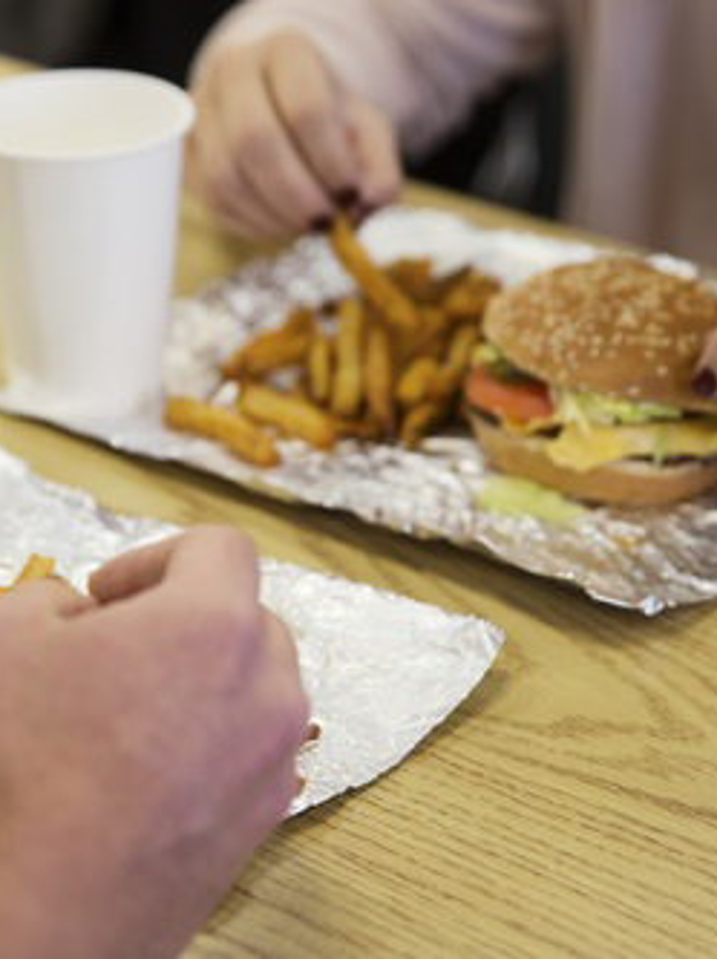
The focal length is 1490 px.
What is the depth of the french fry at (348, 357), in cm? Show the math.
Endpoints: (353, 297), (344, 417)
Real size ≈ 5.3 cm
Size in the image = √((353 - 344)² + (417 - 297)²) = 120 px
Distance = focal length · real size / size in the image = 1490 · 5.3 / 120 = 65.8 cm
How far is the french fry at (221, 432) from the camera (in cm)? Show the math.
Endpoints: (164, 404), (279, 456)
Real size ≈ 5.3 cm
Size in the image = √((279 - 164)² + (456 - 404)²) = 126 px
Distance = focal length · real size / size in the image = 1490 · 5.3 / 126 = 62.7 cm
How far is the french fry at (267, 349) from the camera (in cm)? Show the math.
Endpoints: (224, 377), (314, 320)
Real size ≈ 4.8 cm
Size in the image = √((314 - 224)² + (377 - 320)²) = 107 px
Distance = focal length · real size / size in the image = 1490 · 4.8 / 107 = 66.8 cm
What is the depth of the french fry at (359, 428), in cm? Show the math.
Endpoints: (336, 423), (390, 432)
Real size ≈ 2.4 cm
Size in the image = √((390 - 336)² + (432 - 423)²) = 55 px
Distance = focal length · real size / size in the image = 1490 · 2.4 / 55 = 65.0 cm
